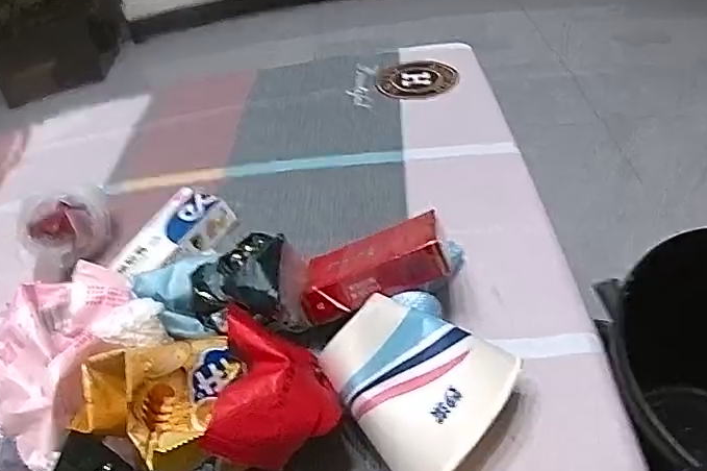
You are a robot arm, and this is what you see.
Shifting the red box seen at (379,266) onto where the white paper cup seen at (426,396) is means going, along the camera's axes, 2.4 centimeters to the right, 6.5 centimeters down and 5.2 centimeters back.
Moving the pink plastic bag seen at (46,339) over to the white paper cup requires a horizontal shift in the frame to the right.
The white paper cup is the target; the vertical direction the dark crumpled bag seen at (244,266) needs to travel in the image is down.
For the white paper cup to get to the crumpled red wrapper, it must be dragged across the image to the left.
